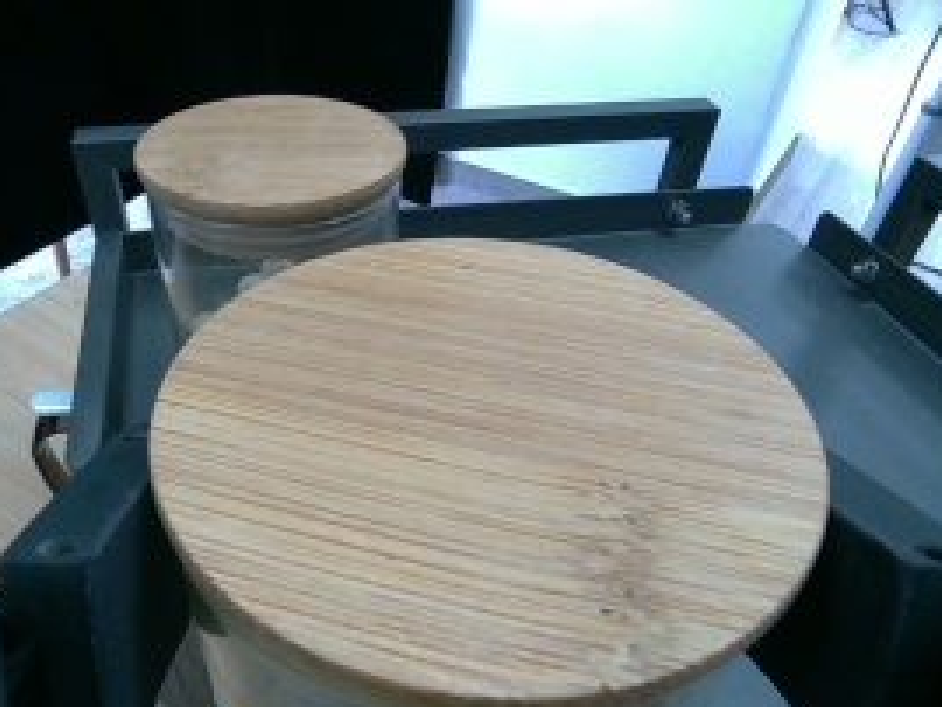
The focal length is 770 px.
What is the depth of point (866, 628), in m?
0.069
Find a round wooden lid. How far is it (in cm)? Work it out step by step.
Pixel: (253, 159)
Endpoints: (134, 159), (404, 159)
Span in pixels = 404 - 134 = 270 px
Physical span ≈ 6.1 cm
Distance = focal length * physical span / span in pixels = 770 * 6.1 / 270 = 17.4 cm
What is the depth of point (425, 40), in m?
1.539
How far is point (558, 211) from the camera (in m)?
0.308
